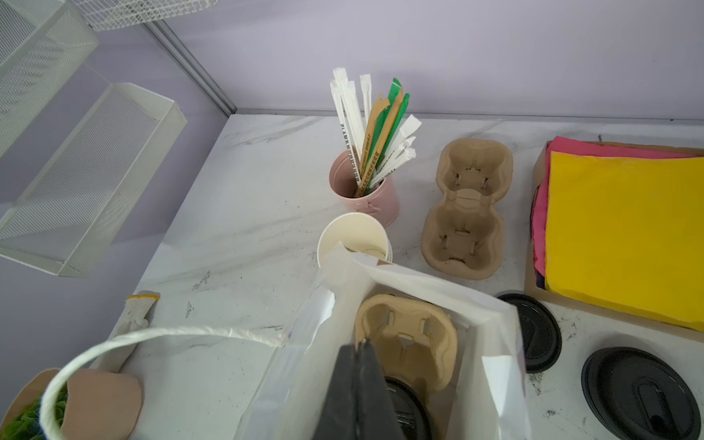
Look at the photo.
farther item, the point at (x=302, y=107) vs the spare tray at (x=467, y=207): the point at (x=302, y=107)
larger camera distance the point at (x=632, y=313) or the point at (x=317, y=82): the point at (x=317, y=82)
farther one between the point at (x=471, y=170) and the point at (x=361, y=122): the point at (x=471, y=170)
